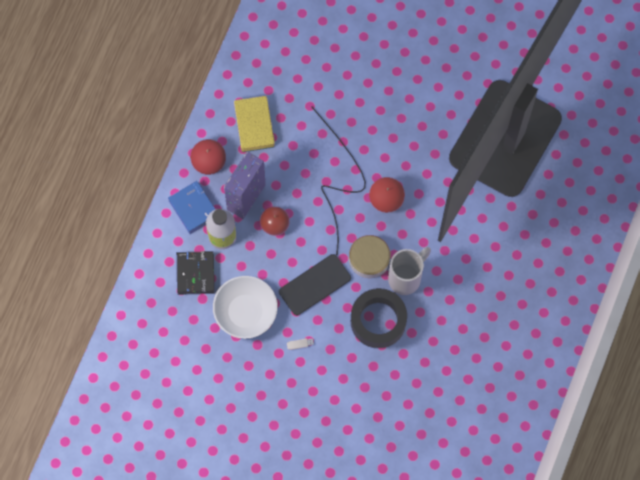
Tell me the distance from the camera to the box seen at (195, 272).

About 4.26 m.

Between the mug seen at (407, 270) and the spot at pixel (136, 216), how much farther out is the latter?

About 0.74 m further away.

How much distance separates the camera from the bottle seen at (221, 229)?

It's roughly 4.19 m from the lens.

Estimate the camera's range to the spot at pixel (138, 188).

5.05 m.

Camera distance of the spot at pixel (441, 60)?

4.42 m or so.

how far the mug seen at (407, 270) from the box seen at (195, 272)

It comes to 0.43 m.

